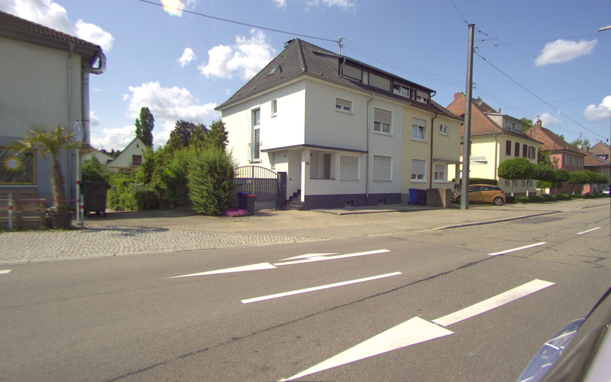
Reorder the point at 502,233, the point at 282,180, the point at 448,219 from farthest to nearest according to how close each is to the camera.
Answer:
the point at 282,180, the point at 448,219, the point at 502,233

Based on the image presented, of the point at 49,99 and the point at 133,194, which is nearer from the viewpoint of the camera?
the point at 49,99

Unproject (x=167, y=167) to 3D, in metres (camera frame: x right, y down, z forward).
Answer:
(-7.16, -1.02, 16.94)

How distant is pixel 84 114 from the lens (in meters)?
14.2

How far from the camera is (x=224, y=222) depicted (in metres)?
11.5

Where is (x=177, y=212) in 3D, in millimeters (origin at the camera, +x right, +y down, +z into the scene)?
(-5717, 1137, 14604)

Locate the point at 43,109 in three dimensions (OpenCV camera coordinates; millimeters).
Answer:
(-10501, -3069, 12846)

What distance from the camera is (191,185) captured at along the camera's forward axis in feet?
44.2

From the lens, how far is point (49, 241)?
765cm

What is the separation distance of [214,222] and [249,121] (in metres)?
10.5

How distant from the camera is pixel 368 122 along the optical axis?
1910 cm

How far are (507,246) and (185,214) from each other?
1190 centimetres

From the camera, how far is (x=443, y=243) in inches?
334

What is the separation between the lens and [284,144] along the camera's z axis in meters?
17.5

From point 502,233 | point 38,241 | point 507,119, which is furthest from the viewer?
point 507,119

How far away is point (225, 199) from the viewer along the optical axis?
1308 centimetres

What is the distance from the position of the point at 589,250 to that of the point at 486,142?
29362 millimetres

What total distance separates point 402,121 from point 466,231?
11988 millimetres

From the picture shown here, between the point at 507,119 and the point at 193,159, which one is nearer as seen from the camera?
the point at 193,159

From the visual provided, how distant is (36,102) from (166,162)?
8.19 metres

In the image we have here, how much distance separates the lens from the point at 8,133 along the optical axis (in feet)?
39.9

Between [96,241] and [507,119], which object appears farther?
[507,119]

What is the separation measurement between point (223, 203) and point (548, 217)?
15.9 m
